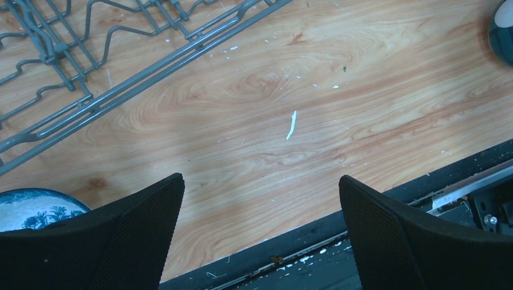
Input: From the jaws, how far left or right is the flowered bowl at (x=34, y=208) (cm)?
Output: 18 left
